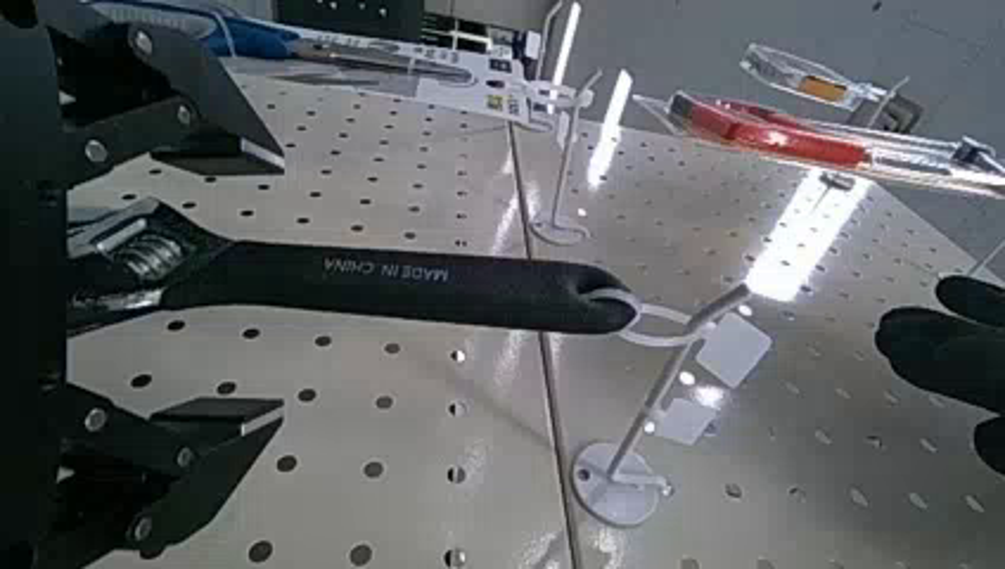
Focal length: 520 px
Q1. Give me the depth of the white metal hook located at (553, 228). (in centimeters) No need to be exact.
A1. ~32cm.

